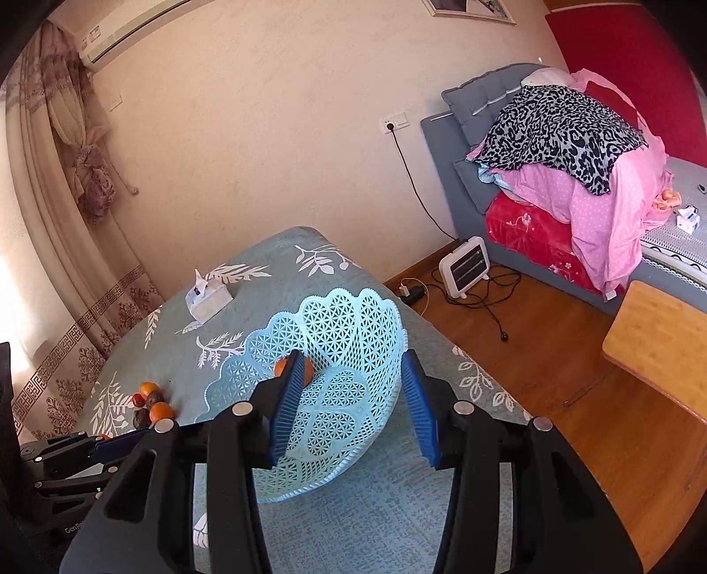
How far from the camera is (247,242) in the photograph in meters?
1.321

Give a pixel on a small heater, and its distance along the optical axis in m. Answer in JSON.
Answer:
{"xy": [464, 267], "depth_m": 1.334}

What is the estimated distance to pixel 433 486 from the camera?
0.432ft

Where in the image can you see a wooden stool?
(654,345)

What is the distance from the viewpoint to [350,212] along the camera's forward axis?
1.458 m

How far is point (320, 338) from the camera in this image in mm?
295

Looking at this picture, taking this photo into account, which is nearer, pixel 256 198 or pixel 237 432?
pixel 237 432

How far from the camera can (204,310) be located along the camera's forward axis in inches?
19.88

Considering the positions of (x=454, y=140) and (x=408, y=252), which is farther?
(x=408, y=252)

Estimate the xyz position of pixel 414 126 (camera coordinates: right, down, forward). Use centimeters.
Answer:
(38.0, -97.6, 138.6)

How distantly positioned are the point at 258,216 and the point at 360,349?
1.220 metres

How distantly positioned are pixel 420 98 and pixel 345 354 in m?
1.680

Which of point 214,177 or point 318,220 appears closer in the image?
point 214,177

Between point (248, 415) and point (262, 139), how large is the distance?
1.399 metres

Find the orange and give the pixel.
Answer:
[280,366]

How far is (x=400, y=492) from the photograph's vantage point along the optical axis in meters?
0.136

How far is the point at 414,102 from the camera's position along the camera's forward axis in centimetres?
132.4

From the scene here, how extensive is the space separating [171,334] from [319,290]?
16.28 inches

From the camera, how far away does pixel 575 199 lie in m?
0.749

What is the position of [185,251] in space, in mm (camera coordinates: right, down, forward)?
(-858, -201, 1218)
